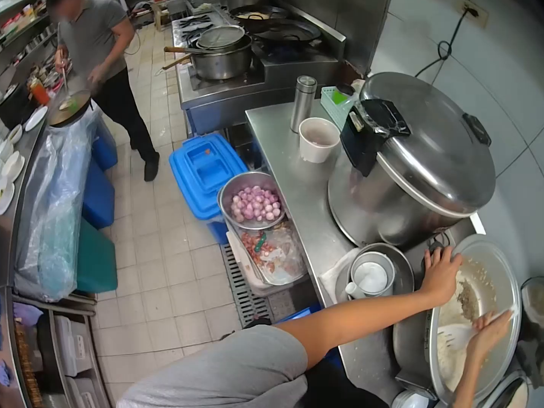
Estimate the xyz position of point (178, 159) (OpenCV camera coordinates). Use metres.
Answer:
(-0.480, -0.241, 1.135)

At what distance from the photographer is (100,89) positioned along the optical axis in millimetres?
956

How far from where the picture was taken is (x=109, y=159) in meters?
1.73

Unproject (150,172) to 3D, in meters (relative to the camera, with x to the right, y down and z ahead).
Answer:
(-0.980, -0.272, 1.718)

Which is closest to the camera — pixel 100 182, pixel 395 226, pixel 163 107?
pixel 395 226

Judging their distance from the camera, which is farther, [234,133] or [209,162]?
[234,133]

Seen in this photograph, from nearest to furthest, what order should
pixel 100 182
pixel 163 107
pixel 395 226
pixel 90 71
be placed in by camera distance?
pixel 395 226 → pixel 90 71 → pixel 100 182 → pixel 163 107

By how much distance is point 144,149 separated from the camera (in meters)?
1.69

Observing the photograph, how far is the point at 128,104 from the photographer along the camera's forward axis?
4.700ft

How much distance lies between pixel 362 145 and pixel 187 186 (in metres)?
0.84

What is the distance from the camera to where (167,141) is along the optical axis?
197.2 centimetres

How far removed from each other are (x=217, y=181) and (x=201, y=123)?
42.0cm

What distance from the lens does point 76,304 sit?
1047 millimetres

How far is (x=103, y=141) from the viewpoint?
1.79m

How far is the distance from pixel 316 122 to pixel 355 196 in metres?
0.30

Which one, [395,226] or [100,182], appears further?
[100,182]

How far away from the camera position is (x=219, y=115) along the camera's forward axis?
4.158 feet

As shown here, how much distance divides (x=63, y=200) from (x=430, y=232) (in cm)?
162.3

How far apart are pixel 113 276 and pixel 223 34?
1.74m

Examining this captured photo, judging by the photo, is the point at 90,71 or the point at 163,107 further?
the point at 163,107

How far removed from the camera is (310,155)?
30.63 inches

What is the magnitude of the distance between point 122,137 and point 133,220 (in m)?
1.01

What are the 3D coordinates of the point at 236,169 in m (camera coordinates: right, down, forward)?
(-0.171, -0.169, 1.113)
